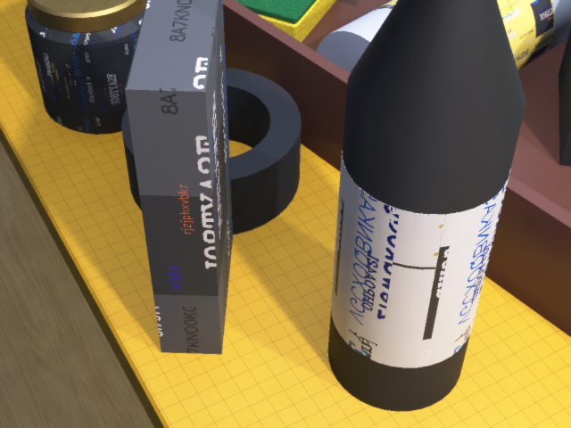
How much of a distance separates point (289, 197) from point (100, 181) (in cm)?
12.9

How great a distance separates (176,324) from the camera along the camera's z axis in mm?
509

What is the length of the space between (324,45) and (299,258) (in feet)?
0.49

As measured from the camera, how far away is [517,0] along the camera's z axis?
2.113 ft

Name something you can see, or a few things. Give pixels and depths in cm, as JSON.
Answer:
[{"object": "box", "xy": [184, 168], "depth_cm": 42.8}]

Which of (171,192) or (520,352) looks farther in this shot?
(520,352)

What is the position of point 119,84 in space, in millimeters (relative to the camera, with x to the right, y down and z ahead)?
(-112, -88, 630)

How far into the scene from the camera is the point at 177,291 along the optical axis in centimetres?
48.9

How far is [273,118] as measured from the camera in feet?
1.98

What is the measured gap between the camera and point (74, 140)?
2.159ft

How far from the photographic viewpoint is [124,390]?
1.43 metres

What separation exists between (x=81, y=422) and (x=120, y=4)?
3.054 feet

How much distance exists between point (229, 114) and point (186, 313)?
0.614 feet

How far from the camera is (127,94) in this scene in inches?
15.69

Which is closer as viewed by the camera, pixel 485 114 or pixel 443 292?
pixel 485 114

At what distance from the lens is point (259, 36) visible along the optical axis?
2.076ft

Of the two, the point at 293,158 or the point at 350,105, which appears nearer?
the point at 350,105

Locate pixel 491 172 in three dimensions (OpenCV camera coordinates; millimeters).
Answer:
(86, -17, 389)
